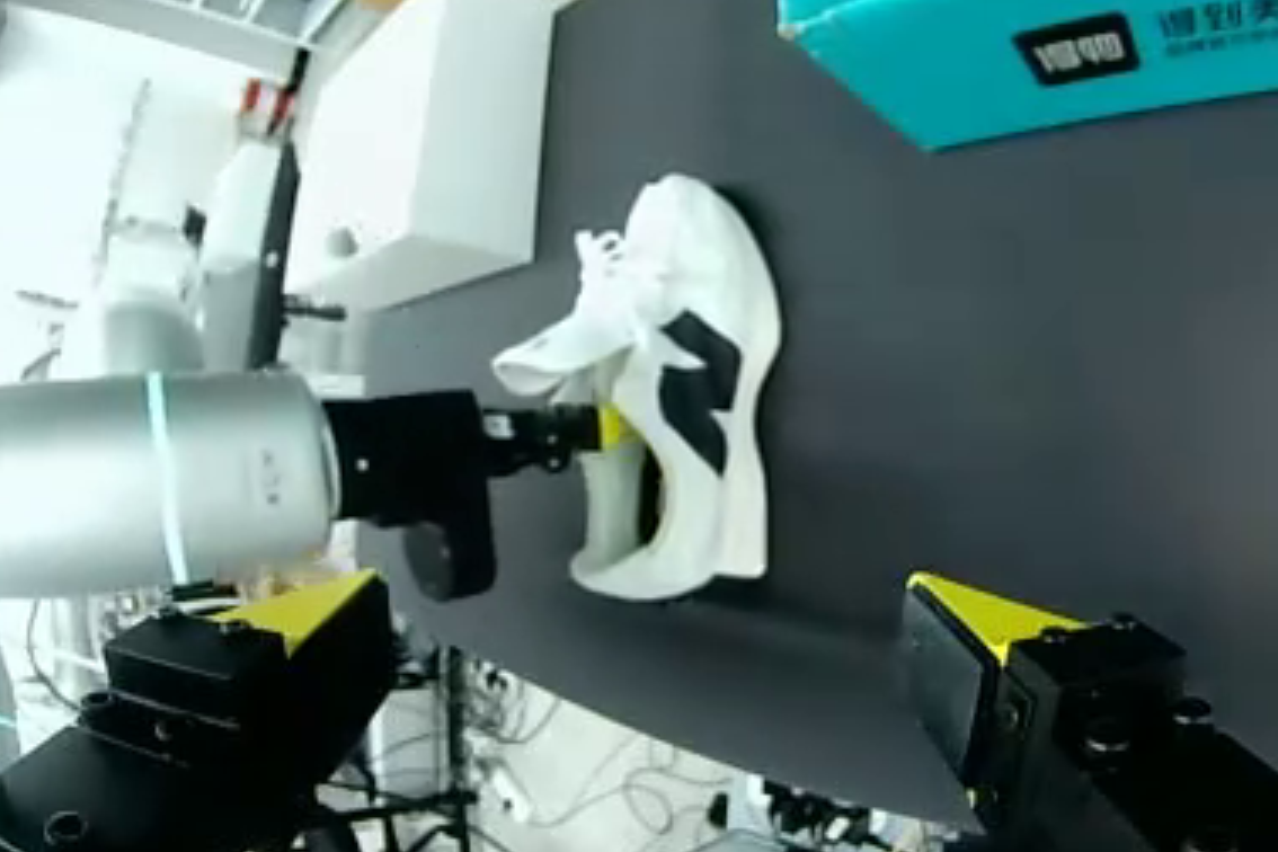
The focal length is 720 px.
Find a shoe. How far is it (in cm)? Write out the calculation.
Position in the image: (681, 312)
Opposite edges: (600, 239), (731, 576)
Size in pixels = sqrt((731 - 600)**2 + (576 - 239)**2) = 362 px
Actual size ~ 24.2 cm
Distance from the camera = focal length * actual size / size in pixels = 720 * 24.2 / 362 = 48.1 cm
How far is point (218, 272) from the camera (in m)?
1.82
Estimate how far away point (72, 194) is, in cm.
355.1
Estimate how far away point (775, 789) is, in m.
1.04
